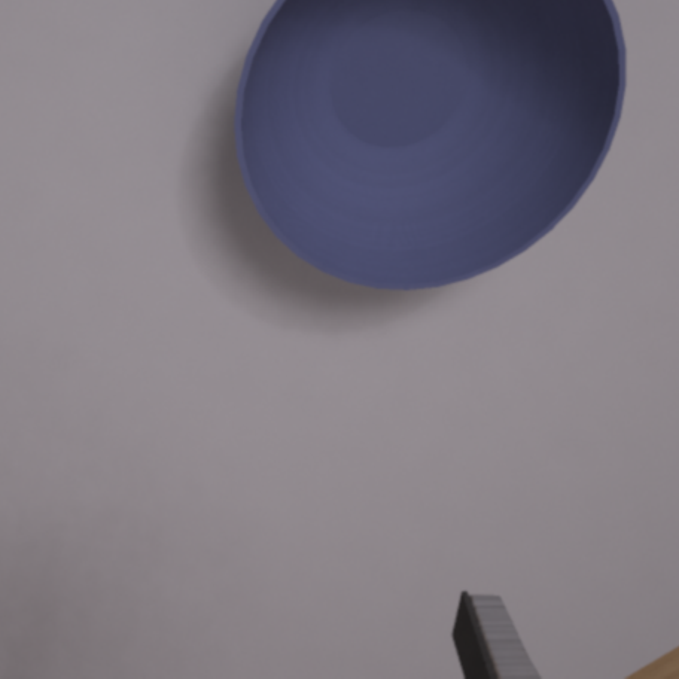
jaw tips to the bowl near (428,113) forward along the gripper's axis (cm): 32.0
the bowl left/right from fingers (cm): 12.1 to the right
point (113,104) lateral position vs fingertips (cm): 4.0 to the left
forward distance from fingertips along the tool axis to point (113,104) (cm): 32.0
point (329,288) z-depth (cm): 47.7
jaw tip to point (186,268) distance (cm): 33.8
